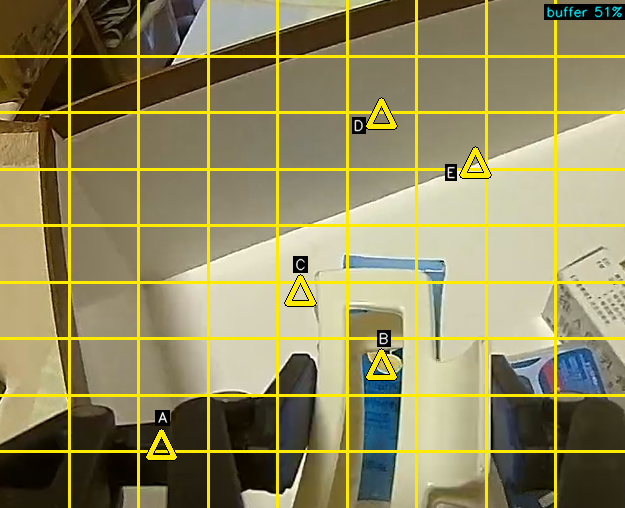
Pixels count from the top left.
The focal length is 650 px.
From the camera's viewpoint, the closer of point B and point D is point B.
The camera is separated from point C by 29.5 centimetres.
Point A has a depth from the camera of 9.8 centimetres.
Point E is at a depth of 31.9 centimetres.
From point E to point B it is 19.0 centimetres.
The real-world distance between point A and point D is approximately 19.7 centimetres.
